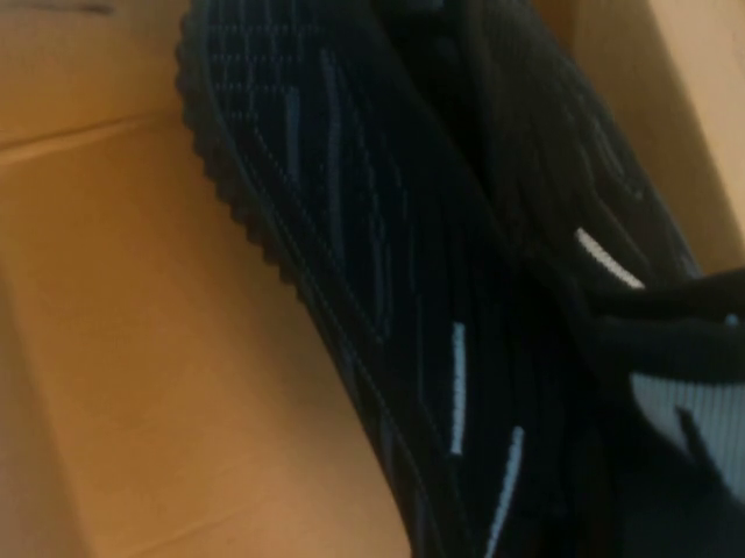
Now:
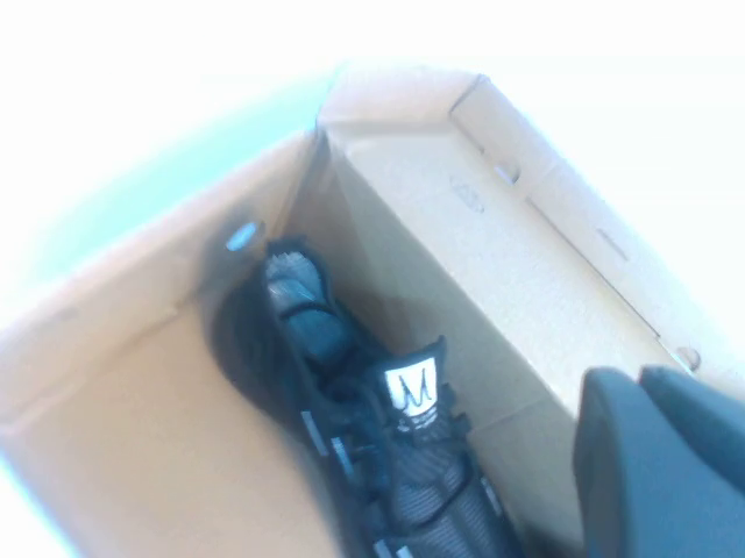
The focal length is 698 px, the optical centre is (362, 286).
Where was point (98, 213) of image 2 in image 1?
out of view
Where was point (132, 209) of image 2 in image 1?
out of view
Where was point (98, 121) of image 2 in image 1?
out of view
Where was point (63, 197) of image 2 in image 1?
out of view
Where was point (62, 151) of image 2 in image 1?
out of view
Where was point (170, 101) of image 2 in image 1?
out of view
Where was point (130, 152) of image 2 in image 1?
out of view
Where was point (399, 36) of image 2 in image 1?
out of view
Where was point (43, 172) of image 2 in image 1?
out of view
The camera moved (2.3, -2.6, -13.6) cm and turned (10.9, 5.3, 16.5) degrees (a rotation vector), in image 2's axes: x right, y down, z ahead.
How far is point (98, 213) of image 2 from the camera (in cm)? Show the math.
Same point in image 1: out of view, so can't triangulate
Depth ≈ 47.2 cm
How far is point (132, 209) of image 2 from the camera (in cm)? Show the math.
Same point in image 1: out of view, so can't triangulate
Depth ≈ 47.7 cm
